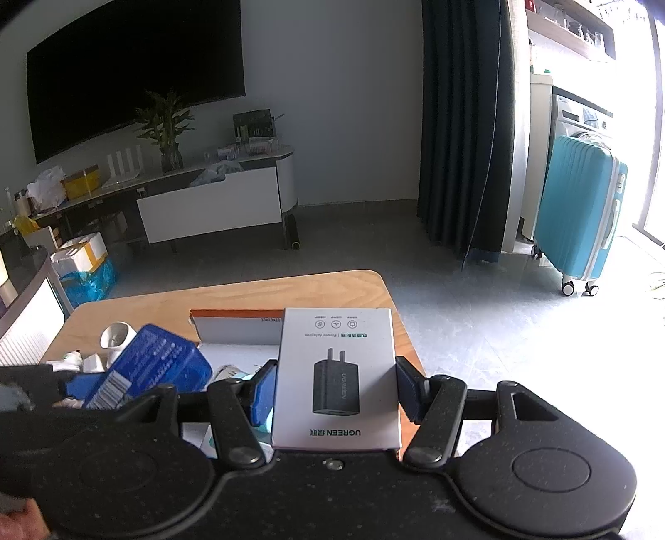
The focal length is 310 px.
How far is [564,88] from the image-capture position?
926 millimetres

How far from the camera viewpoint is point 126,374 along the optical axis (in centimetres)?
15.9

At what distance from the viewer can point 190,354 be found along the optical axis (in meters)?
0.168

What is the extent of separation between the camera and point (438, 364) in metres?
0.817

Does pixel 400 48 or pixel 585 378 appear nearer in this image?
pixel 585 378

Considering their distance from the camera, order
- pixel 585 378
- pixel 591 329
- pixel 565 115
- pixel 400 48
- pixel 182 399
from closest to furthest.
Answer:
pixel 182 399 → pixel 585 378 → pixel 591 329 → pixel 565 115 → pixel 400 48

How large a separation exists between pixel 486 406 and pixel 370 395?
49 millimetres

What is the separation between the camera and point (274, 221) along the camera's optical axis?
119.9cm

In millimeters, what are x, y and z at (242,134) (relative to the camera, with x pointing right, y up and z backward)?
(-445, 760, -1304)

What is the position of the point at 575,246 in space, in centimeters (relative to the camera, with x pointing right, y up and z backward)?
(91.9, 17.7, -92.1)

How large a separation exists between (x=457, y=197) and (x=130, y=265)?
5.294 ft

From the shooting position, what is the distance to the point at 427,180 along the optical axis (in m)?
1.413

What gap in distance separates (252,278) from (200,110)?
0.910 metres

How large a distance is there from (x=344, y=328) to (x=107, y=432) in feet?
0.348

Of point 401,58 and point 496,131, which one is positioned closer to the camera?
point 496,131

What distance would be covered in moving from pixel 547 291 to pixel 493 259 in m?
0.271

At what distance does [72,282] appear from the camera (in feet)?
3.196

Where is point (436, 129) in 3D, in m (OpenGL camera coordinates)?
(0.466, 0.761, -1.245)

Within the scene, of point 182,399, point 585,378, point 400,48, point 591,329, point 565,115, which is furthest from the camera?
point 400,48

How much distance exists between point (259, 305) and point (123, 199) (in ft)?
4.557

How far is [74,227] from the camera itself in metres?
1.144

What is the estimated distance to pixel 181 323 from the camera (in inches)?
15.79

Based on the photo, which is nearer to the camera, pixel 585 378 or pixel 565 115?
pixel 585 378
